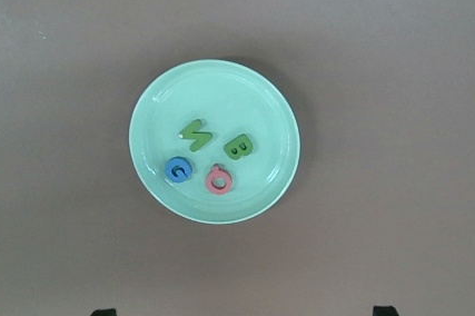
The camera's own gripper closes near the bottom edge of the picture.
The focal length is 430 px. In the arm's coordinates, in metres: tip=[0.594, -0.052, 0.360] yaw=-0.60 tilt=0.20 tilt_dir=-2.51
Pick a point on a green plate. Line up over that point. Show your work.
Green plate: pixel (235, 102)
Where the gripper would land: (282, 116)
Offset right in the image ≈ -0.055 m
Offset up in the image ≈ 0.015 m
Image right, in the arm's axes = (cos(yaw), sin(yaw)) = (cos(-0.60), sin(-0.60)) = (0.825, -0.565)
Image up, in the arm's axes = (-sin(yaw), cos(yaw)) = (0.565, 0.825)
Move = offset right * image right + offset up * image up = -0.055 * (0.825, -0.565) + 0.015 * (0.565, 0.825) = (-0.037, 0.043) m
Target = tip + move = (0.594, -0.052) + (-0.037, 0.043) = (0.557, -0.009) m
Length of the move = sqrt((-0.037)^2 + 0.043^2) = 0.057 m
Already lined up (within 0.02 m)? 0.057 >= 0.02, so no
